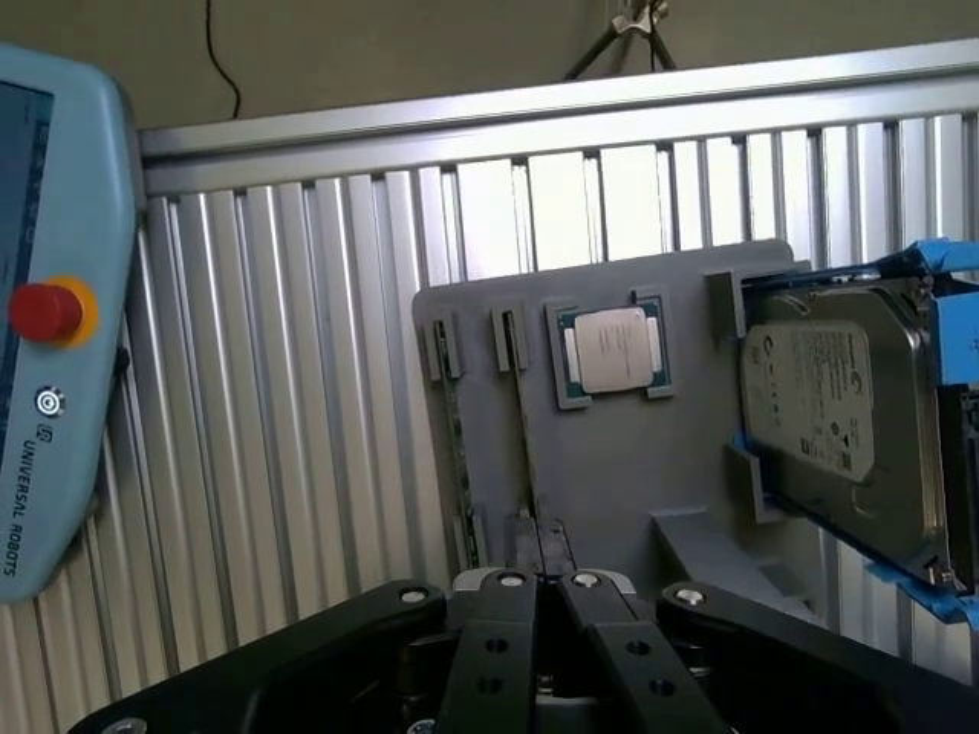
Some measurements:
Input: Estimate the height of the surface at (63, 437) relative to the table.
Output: roughly 0.042 m
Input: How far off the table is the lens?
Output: roughly 0.342 m
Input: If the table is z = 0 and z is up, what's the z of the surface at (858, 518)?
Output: roughly 0.117 m
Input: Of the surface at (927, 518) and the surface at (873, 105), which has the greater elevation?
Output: the surface at (927, 518)
